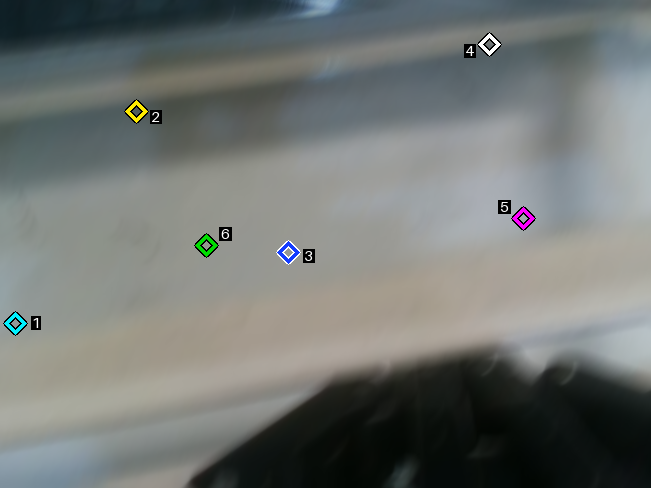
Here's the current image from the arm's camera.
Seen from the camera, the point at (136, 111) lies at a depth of 15 in.
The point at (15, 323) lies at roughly 13 in from the camera.
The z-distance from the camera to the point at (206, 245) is 14 in.
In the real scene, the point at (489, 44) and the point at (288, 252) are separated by 7 in, point to point.
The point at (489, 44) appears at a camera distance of 16 in.
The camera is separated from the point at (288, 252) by 14 in.
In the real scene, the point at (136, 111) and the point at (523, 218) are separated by 10 in, point to point.
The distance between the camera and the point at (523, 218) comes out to 15 in.
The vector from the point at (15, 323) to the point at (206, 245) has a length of 4 in.
